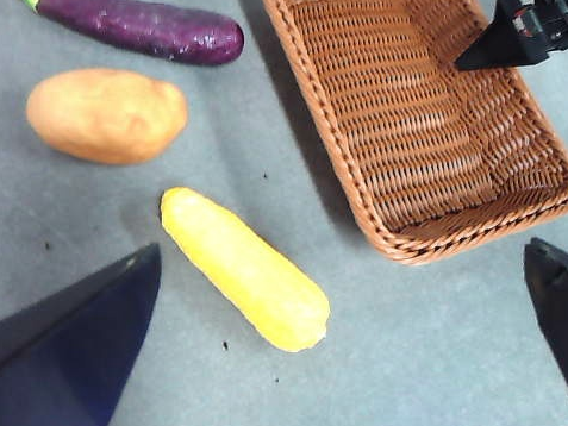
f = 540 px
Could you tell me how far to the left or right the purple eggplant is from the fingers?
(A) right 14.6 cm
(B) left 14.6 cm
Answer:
(B) left 14.6 cm
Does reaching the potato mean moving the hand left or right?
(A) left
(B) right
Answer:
(A) left
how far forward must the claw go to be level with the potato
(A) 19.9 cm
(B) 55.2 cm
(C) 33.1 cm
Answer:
(A) 19.9 cm
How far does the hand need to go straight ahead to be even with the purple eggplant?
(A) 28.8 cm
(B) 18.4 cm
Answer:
(A) 28.8 cm
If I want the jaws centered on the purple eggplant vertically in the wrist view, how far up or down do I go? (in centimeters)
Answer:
Up 2.0 cm
